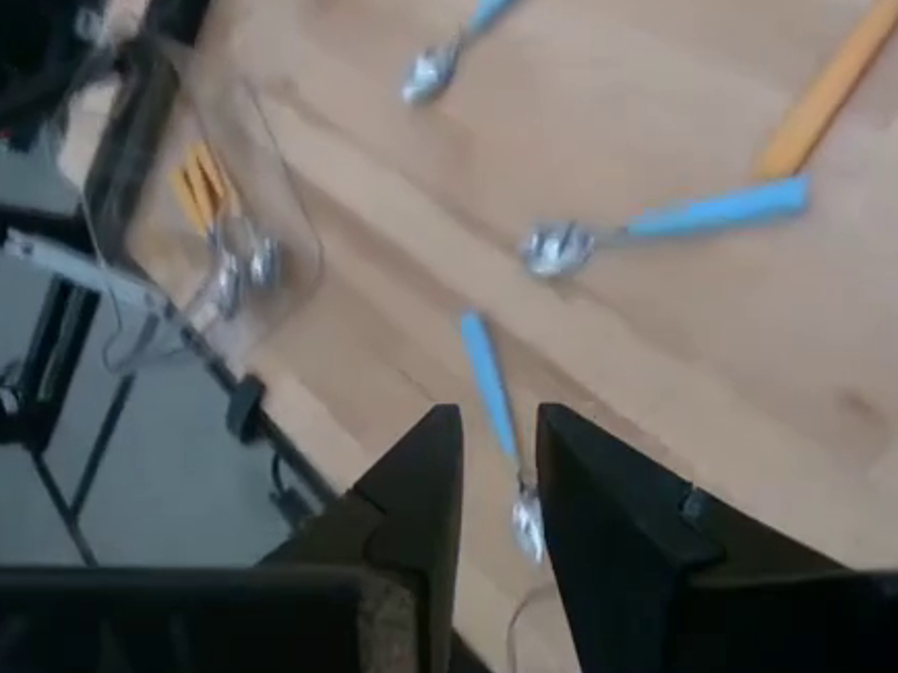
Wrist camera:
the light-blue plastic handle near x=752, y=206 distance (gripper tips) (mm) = 279
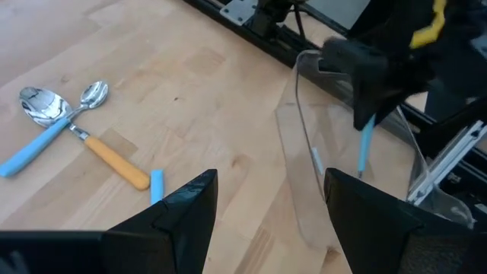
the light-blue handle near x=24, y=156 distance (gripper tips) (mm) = 309
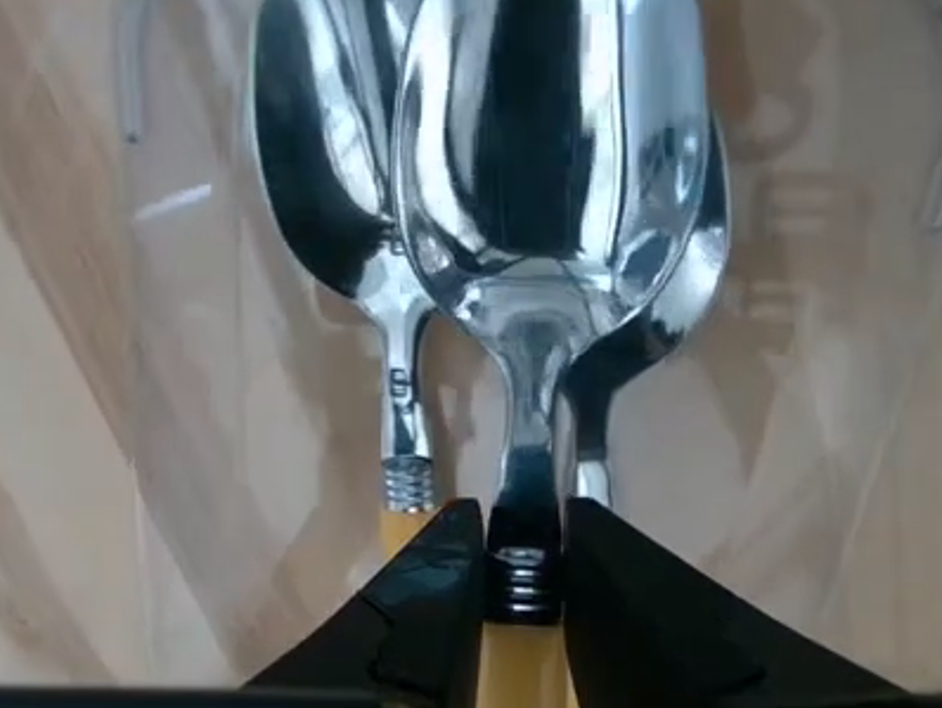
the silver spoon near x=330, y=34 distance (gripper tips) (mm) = 81
